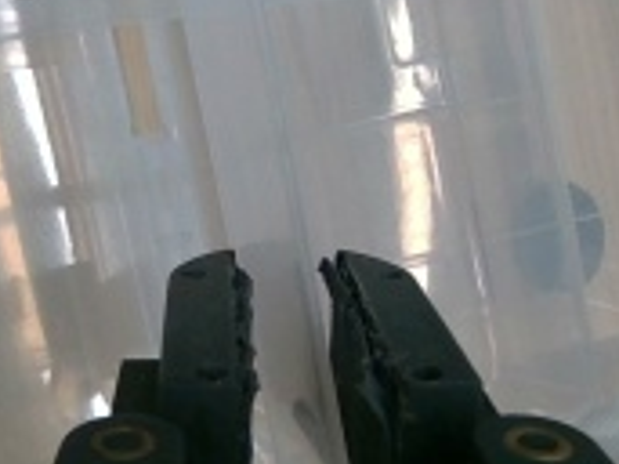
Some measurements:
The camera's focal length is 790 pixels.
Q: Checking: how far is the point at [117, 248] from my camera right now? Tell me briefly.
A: I'd say 0.271 meters.
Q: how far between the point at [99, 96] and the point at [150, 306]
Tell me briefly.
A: roughly 0.076 meters
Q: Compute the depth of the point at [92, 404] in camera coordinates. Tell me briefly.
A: The depth is 0.266 meters.
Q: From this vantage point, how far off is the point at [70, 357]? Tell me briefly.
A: Maybe 0.264 meters.
